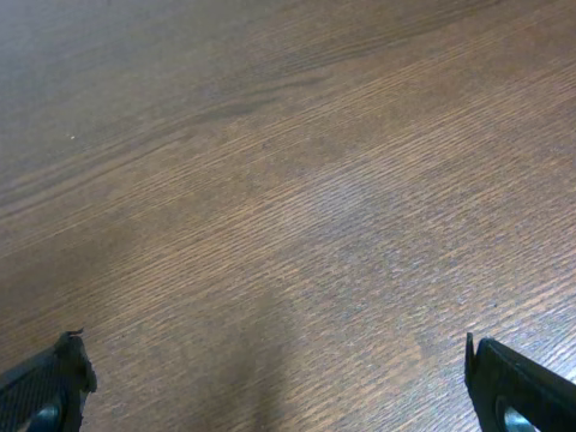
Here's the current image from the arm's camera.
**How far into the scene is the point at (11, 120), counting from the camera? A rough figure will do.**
The camera is 0.27 m from the point at (11, 120).

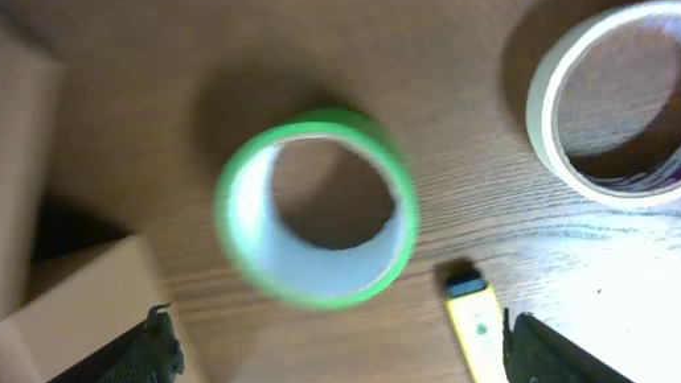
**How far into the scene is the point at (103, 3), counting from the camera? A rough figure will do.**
The camera is 0.22 m from the point at (103, 3).

